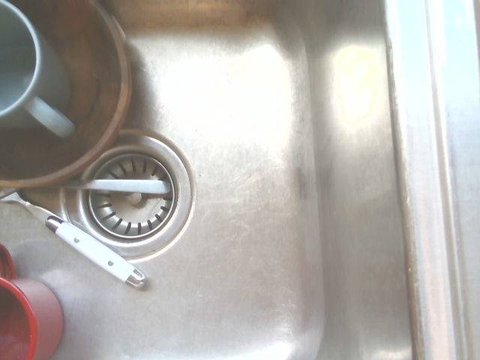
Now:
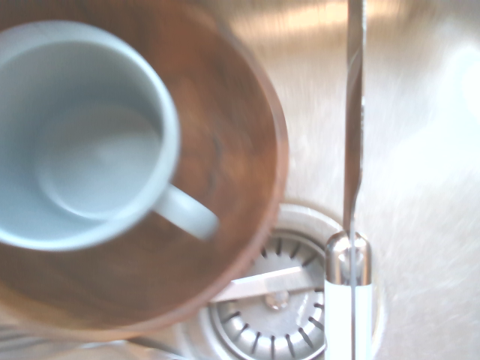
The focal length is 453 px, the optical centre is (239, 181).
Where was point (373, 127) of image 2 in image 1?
[211, 91]
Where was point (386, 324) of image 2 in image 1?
[191, 219]
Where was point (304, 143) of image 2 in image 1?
[163, 95]
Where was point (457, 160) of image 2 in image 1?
[260, 122]
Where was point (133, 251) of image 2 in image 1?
[31, 145]
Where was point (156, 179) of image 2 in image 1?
[25, 92]
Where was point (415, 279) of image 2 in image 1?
[215, 194]
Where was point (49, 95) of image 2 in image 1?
out of view
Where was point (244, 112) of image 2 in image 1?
[115, 66]
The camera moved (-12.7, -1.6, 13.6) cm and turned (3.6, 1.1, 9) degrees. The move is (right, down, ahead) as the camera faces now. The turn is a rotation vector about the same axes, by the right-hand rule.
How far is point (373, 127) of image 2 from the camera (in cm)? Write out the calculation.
Same point in image 1: (211, 91)
Lens distortion: small
Corrected for the turn = (211, 91) rotated by (-3.6, -1.1, -9) degrees = (191, 126)
Disparity in x = 191 - 373 = -182 px
Pixels from centre = 191 - 239 = -48 px
Depth = (focal length * move right - pixels from centre * move ahead) / disparity = (453 * (-12.7) - (-48) * 13.6) / (-182) = (-5753.1 - (-652.8)) / (-182) = -5100.3 / (-182) = 28.0 cm
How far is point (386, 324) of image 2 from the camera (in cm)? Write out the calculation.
Same point in image 1: (191, 219)
Lens distortion: small
Corrected for the turn = (191, 219) rotated by (-3.6, -1.1, -9) degrees = (191, 256)
Disparity in x = 191 - 386 = -195 px
Pixels from centre = 191 - 239 = -48 px
Depth = (focal length * move right - pixels from centre * move ahead) / disparity = (453 * (-12.7) - (-48) * 13.6) / (-195) = (-5753.1 - (-652.8)) / (-195) = -5100.3 / (-195) = 26.2 cm
